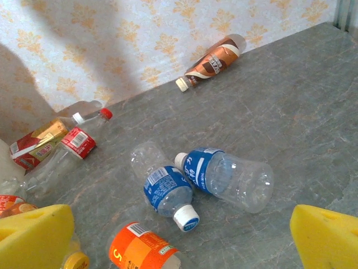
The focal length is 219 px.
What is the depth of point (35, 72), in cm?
54.1
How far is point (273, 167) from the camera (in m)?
0.34
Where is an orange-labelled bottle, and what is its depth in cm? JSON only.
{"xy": [142, 246], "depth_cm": 26.7}
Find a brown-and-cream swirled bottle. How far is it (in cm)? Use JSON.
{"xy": [212, 61], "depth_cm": 50.7}
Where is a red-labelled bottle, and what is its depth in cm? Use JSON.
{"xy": [78, 143], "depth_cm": 47.4}
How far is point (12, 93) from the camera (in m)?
0.57
